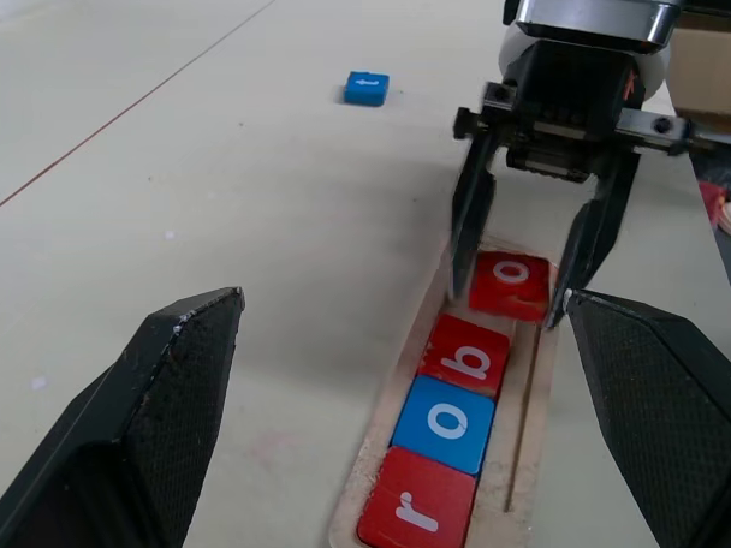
Question: Distance of point [372, 450] from the lens?
Answer: 16.1 centimetres

Question: Distance of point [200, 320] from the lens?
Answer: 7.8 centimetres

Question: Distance of point [471, 172] from the lens?
Answer: 18.8 centimetres

Question: Distance of point [410, 511] from the lens?
Answer: 14.5 centimetres

Question: Distance of point [298, 225] from the lens?
Answer: 24.2 centimetres

Question: Distance of point [506, 498] from the lens?
Answer: 15.1 centimetres

Question: Please tell me the depth of point [283, 523] as seen from the camera.
Answer: 14.4 centimetres

Question: What's the length of the vector from point [200, 320] to point [506, 498]?
Answer: 12.2 centimetres

